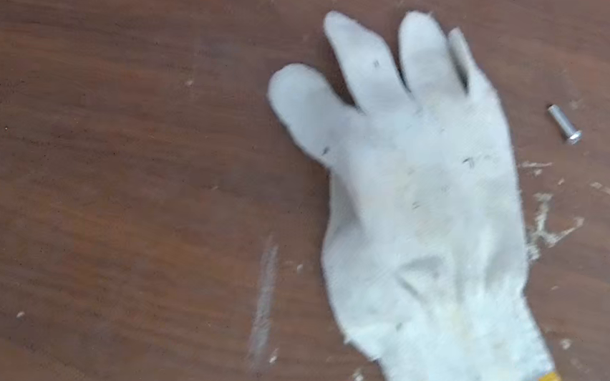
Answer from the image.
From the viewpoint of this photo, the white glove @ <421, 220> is 232 mm away.
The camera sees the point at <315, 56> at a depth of 268 mm.
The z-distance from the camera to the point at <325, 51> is 268 mm.
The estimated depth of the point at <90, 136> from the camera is 261 mm.
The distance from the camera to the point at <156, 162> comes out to 256 mm.
